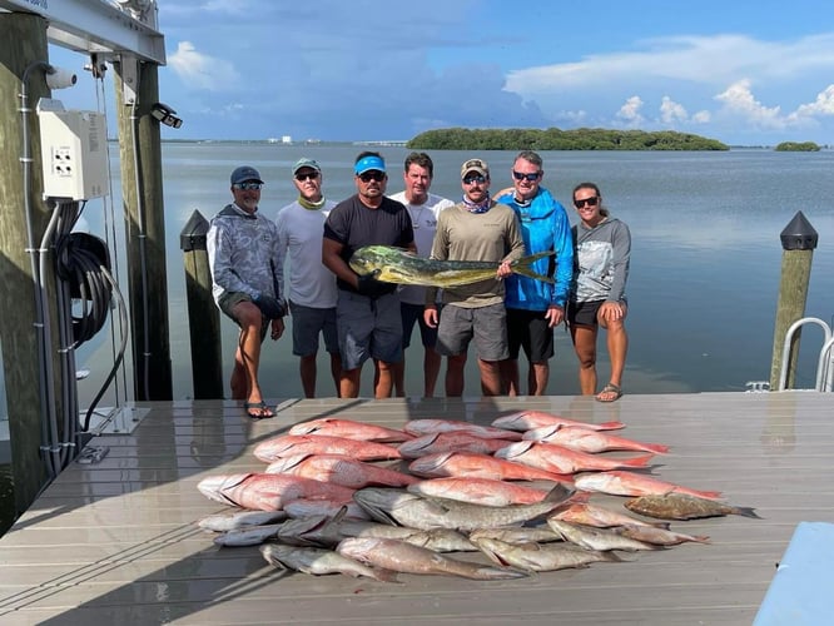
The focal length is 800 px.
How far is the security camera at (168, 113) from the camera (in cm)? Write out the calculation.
Edges: (151, 106), (182, 125)
Physical size ≈ 28.4 cm
Size in pixels = √((182 − 151)² + (125 − 106)²) = 36 px
Distance from the camera = focal length × physical size ÷ size in pixels = 800 × 28.4 ÷ 36 = 631.1 cm
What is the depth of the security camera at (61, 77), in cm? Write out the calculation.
Edges: (45, 78), (77, 78)
Physical size ≈ 16.9 cm
Size in pixels = 77 − 45 = 32 px
Distance from the camera = focal length × physical size ÷ size in pixels = 800 × 16.9 ÷ 32 = 422.5 cm
